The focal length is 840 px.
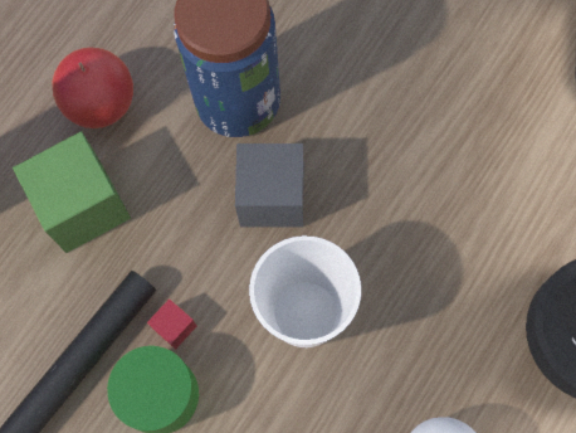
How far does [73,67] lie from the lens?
0.65 meters

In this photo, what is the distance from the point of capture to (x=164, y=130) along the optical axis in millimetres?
693

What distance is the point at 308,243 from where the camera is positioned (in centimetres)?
58.2

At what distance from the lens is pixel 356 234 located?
25.97 inches

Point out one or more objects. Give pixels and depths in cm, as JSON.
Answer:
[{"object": "block", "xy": [269, 185], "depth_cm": 62.1}, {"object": "cube", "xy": [71, 193], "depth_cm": 61.5}]

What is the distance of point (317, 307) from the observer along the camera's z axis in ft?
2.09

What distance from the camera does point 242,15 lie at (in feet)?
1.87

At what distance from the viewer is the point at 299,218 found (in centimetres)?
64.2

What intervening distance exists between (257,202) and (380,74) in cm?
16.9

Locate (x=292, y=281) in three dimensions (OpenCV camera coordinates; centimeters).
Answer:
(0.3, 4.9, 63.7)

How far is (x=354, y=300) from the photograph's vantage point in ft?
1.87

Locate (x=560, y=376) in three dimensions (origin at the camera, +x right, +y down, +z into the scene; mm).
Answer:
(191, 113, 591)

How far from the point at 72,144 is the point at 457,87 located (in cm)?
31.3
